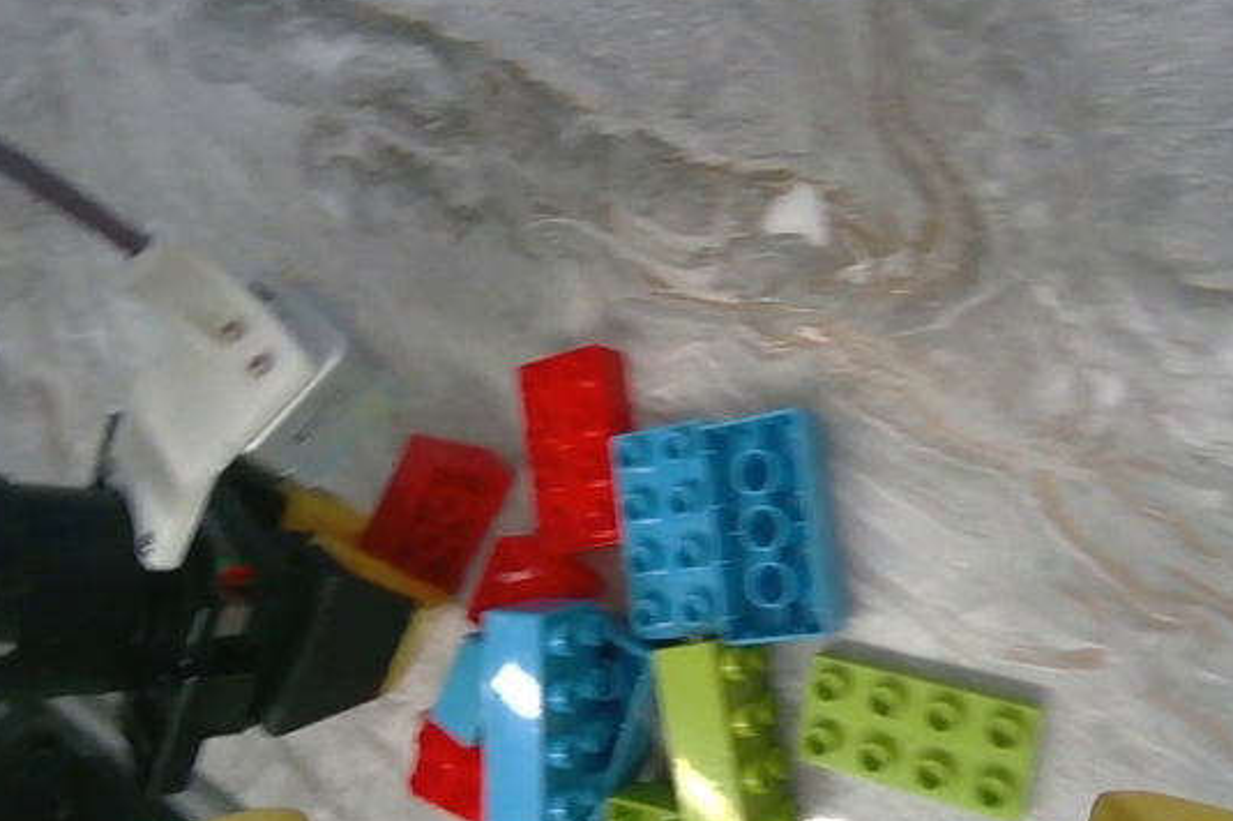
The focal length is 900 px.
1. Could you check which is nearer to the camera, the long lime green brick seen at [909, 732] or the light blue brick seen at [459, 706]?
The long lime green brick, by the look of it.
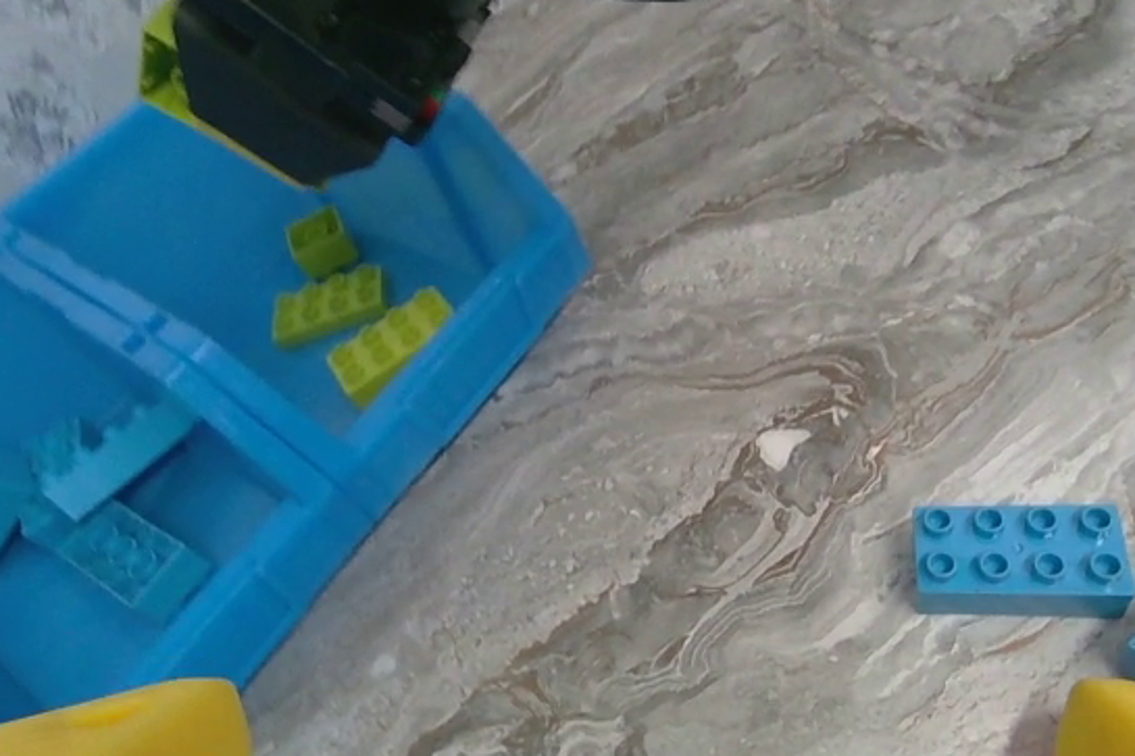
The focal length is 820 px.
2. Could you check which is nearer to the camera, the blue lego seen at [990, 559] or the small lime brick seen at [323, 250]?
The blue lego, by the look of it.
